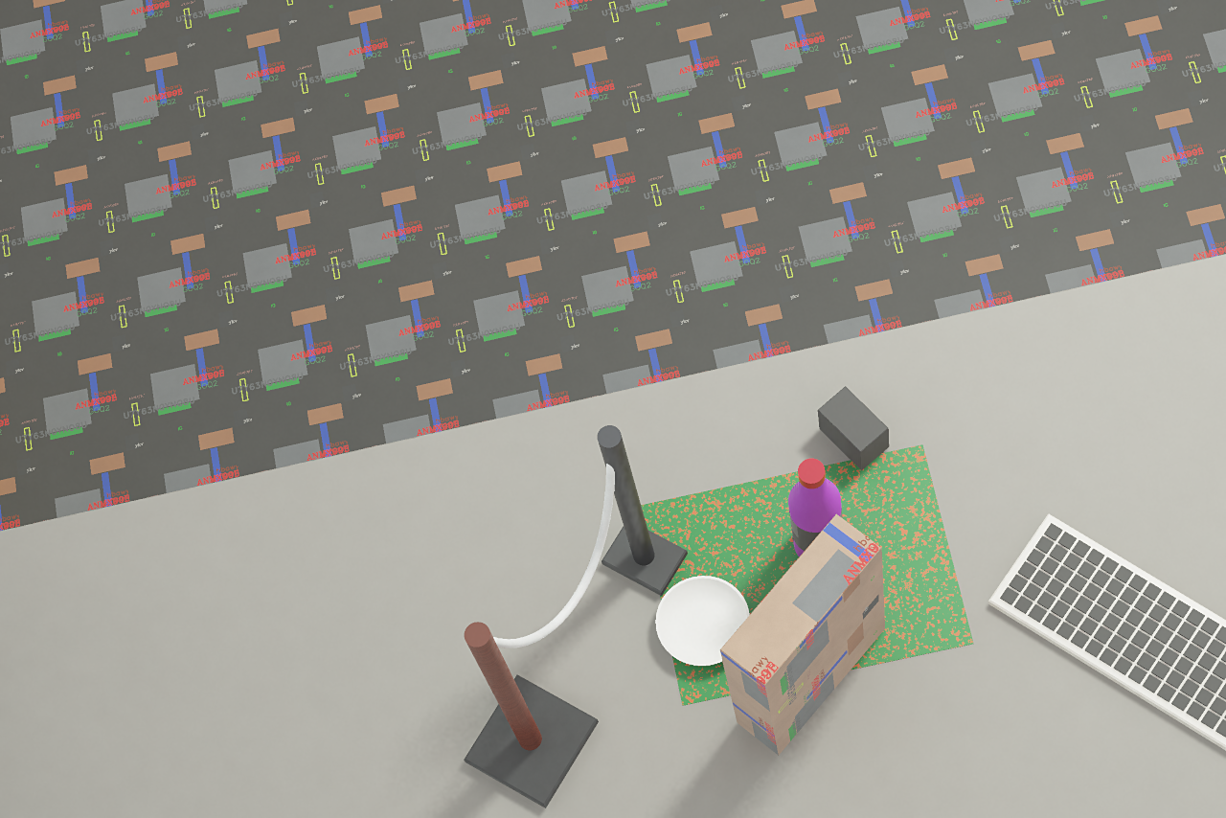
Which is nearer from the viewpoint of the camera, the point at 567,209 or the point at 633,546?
the point at 633,546

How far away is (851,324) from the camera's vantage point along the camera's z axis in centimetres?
408.7

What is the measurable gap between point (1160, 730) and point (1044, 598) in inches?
7.84

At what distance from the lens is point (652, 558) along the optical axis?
3.07 meters

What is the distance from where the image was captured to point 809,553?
2779 mm

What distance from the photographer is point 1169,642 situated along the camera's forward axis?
117.00 inches

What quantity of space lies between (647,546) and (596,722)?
8.40 inches

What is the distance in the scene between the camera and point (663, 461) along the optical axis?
314.3 cm

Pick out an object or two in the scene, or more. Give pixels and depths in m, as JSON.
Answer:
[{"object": "bottle", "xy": [811, 504], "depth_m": 2.915}, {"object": "bowl", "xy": [699, 619], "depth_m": 3.054}]

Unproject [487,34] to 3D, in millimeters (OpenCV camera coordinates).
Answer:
(-212, -630, 4368)

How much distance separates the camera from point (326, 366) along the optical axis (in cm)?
415.9

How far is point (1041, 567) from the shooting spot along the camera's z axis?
3.02 m

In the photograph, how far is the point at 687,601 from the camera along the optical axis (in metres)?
3.06

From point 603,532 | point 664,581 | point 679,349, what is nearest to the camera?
point 603,532

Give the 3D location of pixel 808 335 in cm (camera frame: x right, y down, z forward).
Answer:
(30.9, -11.6, 408.7)

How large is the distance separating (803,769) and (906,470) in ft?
1.27

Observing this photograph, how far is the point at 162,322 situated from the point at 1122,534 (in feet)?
5.91

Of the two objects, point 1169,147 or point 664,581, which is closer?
point 664,581
